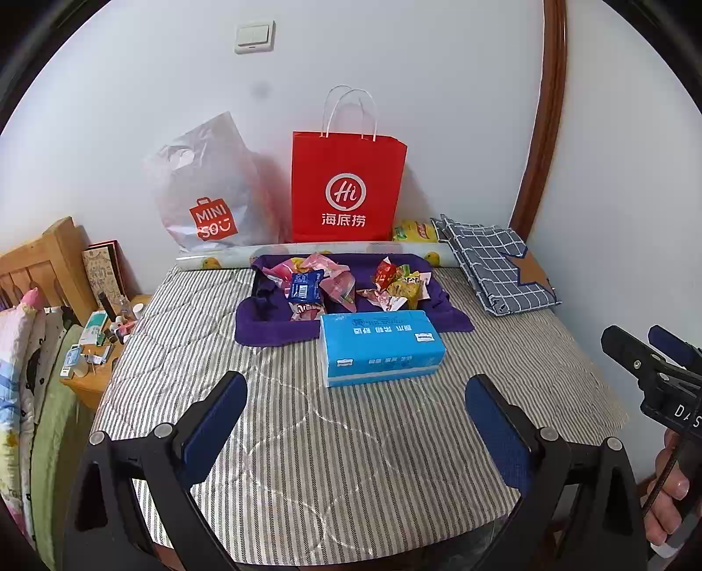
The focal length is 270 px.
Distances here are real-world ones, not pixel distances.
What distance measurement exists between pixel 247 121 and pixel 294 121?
0.111 m

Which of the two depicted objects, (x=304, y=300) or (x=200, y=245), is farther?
(x=200, y=245)

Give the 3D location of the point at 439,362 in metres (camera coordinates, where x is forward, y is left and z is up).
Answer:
(0.353, -0.114, -0.088)

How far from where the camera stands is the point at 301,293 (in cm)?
41.3

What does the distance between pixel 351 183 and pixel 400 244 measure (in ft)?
0.579

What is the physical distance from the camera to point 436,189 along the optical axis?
2.232 ft

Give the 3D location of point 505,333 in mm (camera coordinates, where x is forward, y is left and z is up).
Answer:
(460, -285, -67)

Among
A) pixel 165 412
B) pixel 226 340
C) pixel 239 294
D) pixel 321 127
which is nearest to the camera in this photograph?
pixel 165 412

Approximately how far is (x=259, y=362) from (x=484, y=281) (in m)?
0.451

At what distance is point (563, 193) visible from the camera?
564 millimetres

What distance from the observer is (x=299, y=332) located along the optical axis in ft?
1.258

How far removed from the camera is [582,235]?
52.0cm

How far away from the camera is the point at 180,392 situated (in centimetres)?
29.3

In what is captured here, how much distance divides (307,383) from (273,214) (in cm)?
39.5

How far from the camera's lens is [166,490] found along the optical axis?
0.131ft

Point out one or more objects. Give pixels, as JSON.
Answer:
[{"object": "pale wooden headboard", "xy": [39, 263]}, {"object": "white light switch", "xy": [254, 37]}]

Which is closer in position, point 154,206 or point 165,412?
point 165,412

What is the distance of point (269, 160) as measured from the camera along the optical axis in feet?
1.829
